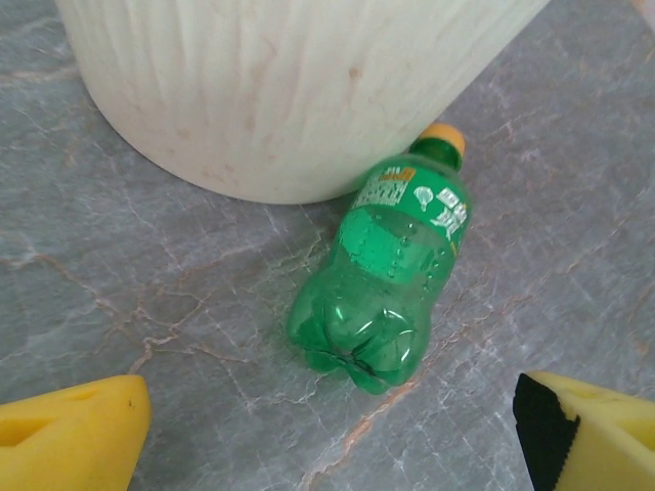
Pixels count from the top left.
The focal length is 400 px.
What direction should the gripper shift laterally to get farther from the green bottle? left
Tell me if the yellow cap at (448, 133) is on the left or right side of the fingertips as seen in the image. right
If the green bottle is the reference, is the yellow cap at (448, 133) closer to the camera or farther away? farther
To be placed on the yellow cap at (448, 133), does the green bottle have to go down or up in the frame? up
